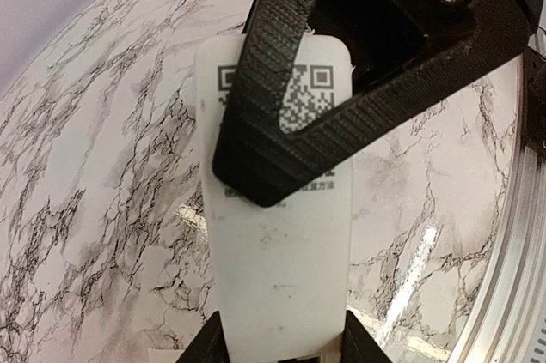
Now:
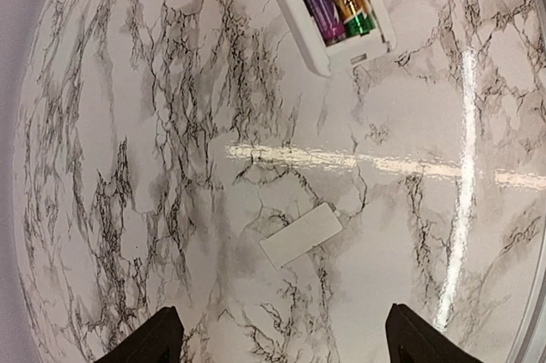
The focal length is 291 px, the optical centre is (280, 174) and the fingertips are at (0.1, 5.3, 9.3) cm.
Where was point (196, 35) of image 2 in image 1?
[185, 143]
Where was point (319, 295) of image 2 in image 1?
out of view
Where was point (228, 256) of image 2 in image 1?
[118, 342]
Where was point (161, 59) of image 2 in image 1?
[147, 143]
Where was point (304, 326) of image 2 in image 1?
out of view
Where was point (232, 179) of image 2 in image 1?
[150, 288]
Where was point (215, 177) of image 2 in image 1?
[138, 277]
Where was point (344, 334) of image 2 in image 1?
out of view
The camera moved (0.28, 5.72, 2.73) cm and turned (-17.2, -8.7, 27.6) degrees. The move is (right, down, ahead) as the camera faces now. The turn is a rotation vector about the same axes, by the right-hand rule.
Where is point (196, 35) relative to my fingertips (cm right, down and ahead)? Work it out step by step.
Match in image 1: (185, 143)
Lens distortion: too large to triangulate
Depth by eye ≈ 24.1 cm
Right of the camera ≈ -7.8 cm
Down from the camera ≈ -12.9 cm
From the fingertips = (right, down, depth) - fingertips = (-7.8, -12.9, 24.1) - (0.1, 5.3, 9.3) = (-7.9, -18.2, 14.8) cm
Between the fingers? no
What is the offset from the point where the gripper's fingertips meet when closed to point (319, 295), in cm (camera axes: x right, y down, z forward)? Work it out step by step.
Match in image 1: out of view, so can't triangulate
Depth by eye ≈ 20.9 cm
Right of the camera ≈ 3.0 cm
Down from the camera ≈ 9.3 cm
From the fingertips = (right, down, depth) - fingertips = (3.0, 9.3, 20.9) - (0.1, 5.3, 9.3) = (2.9, 4.0, 11.6) cm
Between the fingers? no
